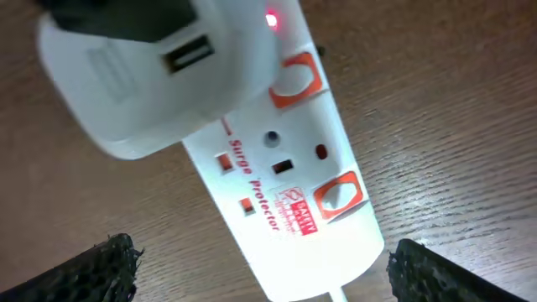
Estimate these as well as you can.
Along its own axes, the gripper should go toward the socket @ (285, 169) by 0.008 meters to the right and 0.016 meters up.
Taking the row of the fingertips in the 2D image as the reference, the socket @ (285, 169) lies above it.
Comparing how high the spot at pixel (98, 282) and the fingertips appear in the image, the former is lower.
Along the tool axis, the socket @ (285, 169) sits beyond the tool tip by 0.030 meters.
